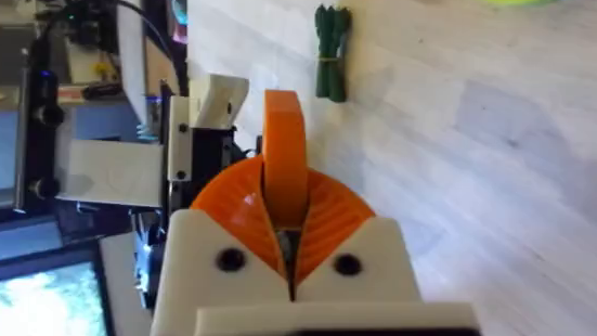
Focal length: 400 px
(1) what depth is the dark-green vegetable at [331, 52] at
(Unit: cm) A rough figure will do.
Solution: ~41cm
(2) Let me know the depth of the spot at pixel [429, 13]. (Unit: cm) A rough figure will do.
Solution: ~32cm
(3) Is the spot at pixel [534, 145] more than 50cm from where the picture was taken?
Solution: no
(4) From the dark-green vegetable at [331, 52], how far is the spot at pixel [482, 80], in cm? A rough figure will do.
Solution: ~17cm
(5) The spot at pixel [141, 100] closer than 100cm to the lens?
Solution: no
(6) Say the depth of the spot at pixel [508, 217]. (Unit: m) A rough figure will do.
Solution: ~0.28m
